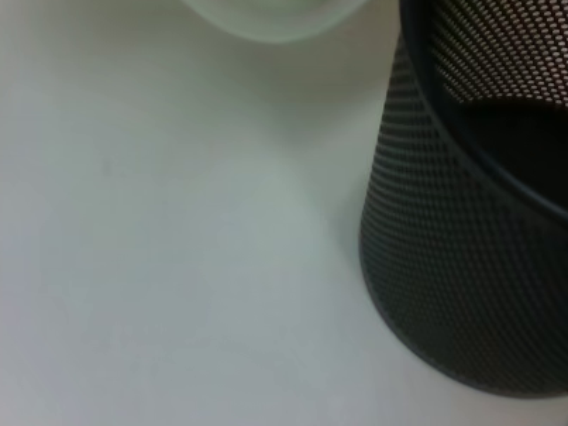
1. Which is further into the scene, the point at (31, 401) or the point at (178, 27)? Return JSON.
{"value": "point at (178, 27)"}
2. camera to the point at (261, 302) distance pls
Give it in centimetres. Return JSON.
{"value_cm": 21.8}
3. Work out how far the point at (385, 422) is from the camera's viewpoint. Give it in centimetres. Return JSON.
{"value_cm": 20.6}
